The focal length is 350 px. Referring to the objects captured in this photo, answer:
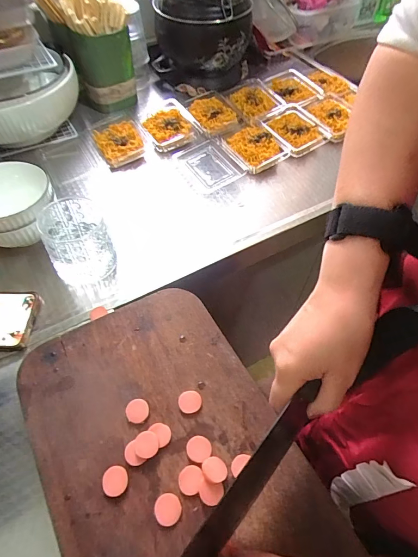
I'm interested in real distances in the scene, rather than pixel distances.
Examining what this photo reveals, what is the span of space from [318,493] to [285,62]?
34.61 inches

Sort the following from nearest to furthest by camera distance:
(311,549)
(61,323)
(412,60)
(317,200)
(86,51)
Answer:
(412,60) < (311,549) < (61,323) < (317,200) < (86,51)

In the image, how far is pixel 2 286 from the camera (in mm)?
493

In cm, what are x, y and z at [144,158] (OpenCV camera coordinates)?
(-11.5, -21.4, 62.1)

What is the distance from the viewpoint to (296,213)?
1.809 feet

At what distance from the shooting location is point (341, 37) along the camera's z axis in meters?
0.927

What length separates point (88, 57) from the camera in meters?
0.688

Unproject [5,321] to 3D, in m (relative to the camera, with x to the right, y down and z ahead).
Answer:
(-0.244, 0.051, 0.419)

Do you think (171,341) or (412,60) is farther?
(171,341)

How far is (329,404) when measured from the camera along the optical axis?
26.1 cm

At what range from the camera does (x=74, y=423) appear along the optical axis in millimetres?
340

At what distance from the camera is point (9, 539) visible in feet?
1.223

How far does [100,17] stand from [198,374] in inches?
26.54

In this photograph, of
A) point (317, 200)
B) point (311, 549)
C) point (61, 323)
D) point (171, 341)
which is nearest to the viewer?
point (311, 549)

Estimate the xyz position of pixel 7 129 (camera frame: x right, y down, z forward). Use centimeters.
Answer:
(-32.5, -24.2, 56.5)

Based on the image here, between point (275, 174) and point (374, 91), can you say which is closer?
point (374, 91)

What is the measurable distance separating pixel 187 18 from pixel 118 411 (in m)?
0.703

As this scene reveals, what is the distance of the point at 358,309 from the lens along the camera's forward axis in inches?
9.62

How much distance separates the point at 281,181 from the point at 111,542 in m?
0.536

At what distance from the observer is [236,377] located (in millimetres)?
368

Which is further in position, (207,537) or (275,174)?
(275,174)

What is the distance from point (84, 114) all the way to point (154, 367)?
0.599m

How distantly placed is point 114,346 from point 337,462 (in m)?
0.269
